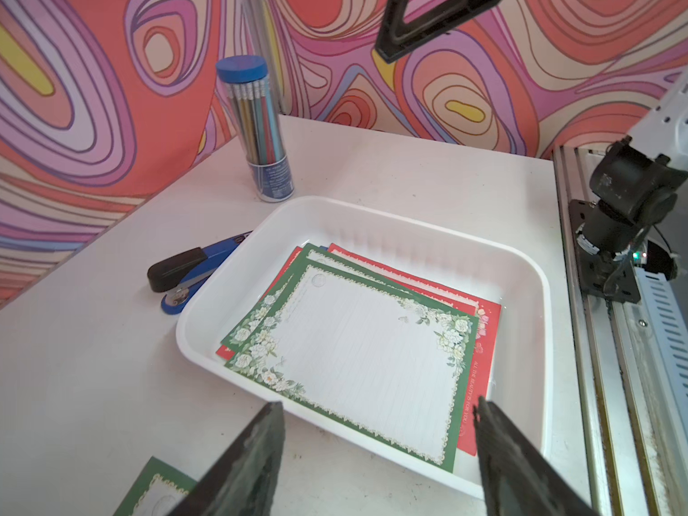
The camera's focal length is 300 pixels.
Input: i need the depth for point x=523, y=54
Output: Maybe 54.8 centimeters.
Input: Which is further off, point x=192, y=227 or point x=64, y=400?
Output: Point x=192, y=227 is farther.
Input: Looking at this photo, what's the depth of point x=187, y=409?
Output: Maybe 33.7 centimeters.
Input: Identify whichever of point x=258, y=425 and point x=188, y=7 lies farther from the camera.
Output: Point x=188, y=7 is the farther one.
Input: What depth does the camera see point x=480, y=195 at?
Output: Roughly 52.7 centimeters.
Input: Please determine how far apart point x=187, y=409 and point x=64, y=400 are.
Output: About 13.7 centimeters, straight-line.
